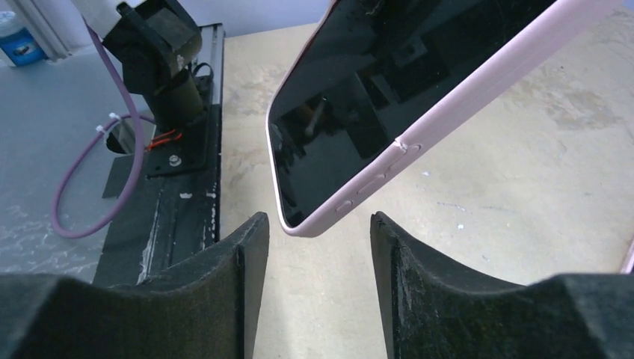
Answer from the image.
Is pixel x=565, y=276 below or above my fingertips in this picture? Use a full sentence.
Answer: In the picture, pixel x=565, y=276 is below the fingertips.
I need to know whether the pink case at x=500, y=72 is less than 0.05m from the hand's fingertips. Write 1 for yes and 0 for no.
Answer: 0
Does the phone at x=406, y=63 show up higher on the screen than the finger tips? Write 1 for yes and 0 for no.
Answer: 1.
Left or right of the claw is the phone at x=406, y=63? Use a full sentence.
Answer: To center on the phone at x=406, y=63, the arm must translate right.
